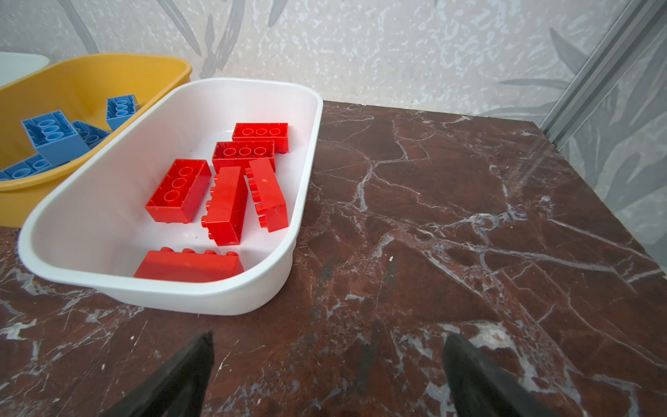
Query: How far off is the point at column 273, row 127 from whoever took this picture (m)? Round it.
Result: The depth is 0.29 m.
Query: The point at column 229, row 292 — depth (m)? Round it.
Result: Estimated at 0.12 m.
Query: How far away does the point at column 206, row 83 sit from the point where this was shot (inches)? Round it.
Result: I'd say 11 in.
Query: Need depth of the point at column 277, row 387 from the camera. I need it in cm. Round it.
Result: Looks like 15 cm.
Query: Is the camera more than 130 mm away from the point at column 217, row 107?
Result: yep
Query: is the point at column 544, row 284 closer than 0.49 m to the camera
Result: yep
